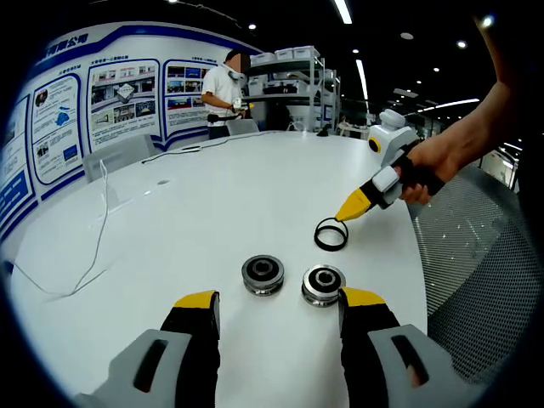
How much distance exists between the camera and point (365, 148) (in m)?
0.946

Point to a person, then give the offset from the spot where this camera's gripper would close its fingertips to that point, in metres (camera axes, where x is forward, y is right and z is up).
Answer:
[225, 93], offset (1.279, -0.483, 1.136)

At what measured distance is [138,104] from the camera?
1.318 m

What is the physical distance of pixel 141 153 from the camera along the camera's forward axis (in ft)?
2.618

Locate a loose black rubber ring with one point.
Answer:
(331, 234)

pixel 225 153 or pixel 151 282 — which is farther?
pixel 225 153

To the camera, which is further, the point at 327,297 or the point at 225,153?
the point at 225,153

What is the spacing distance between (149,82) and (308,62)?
6.604 ft

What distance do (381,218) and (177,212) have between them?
0.368m

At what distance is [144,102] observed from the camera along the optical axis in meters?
1.368

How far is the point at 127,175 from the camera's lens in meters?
0.545

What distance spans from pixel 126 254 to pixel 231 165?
0.426 m

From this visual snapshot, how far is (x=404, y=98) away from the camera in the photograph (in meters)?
3.812

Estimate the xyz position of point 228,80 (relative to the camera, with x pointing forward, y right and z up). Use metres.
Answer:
(1.355, -0.463, 1.224)

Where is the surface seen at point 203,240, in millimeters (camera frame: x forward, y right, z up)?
(232, -101, -44)

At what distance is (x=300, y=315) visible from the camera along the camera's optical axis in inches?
5.56

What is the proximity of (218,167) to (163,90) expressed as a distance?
2.026 meters

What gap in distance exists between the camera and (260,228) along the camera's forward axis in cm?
26.1
